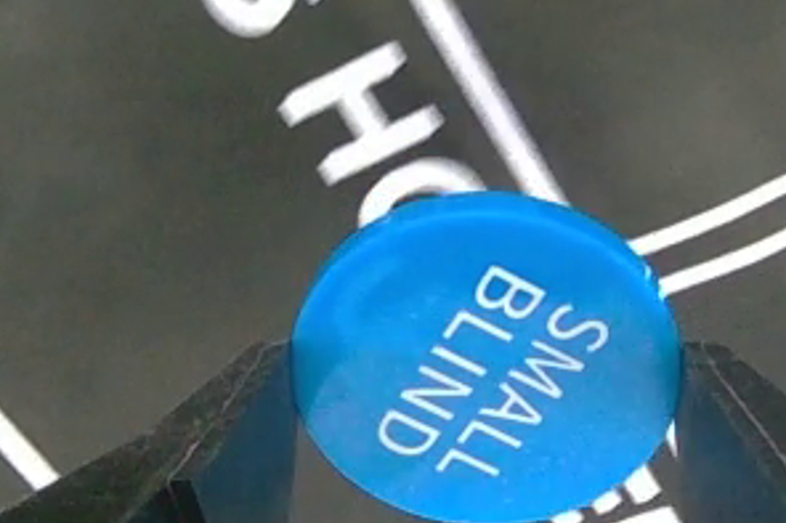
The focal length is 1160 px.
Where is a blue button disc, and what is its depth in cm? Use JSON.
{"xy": [484, 333], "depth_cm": 14.3}
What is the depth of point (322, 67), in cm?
19.8
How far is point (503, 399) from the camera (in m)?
0.148
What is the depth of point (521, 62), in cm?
19.6
